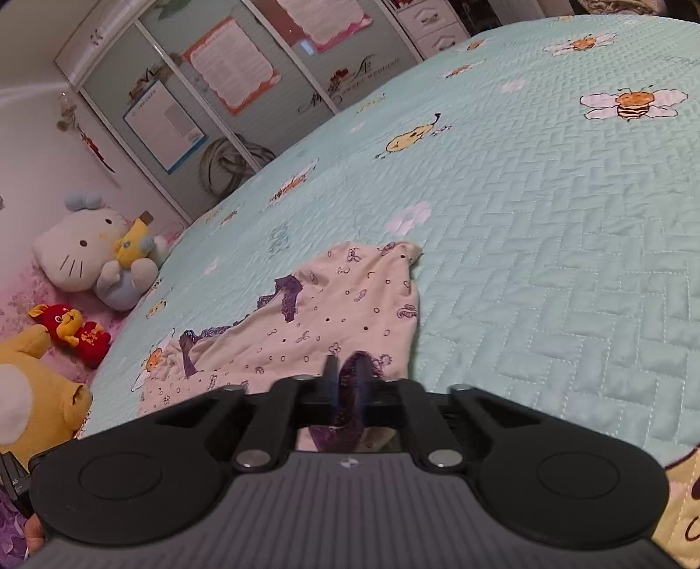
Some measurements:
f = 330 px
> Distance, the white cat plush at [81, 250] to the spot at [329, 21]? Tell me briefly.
Somewhere around 189.0cm.
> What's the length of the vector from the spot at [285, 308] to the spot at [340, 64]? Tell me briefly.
~204.2cm
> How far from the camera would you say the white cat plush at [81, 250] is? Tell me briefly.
Maybe 92.5cm.
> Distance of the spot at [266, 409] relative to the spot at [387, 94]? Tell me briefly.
About 105.2cm apart.
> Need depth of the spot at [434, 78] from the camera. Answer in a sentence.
It's roughly 73.4cm from the lens.
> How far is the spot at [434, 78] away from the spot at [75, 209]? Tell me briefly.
Around 147.4cm.
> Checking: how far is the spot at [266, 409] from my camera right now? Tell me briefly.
Somewhere near 7.6cm.
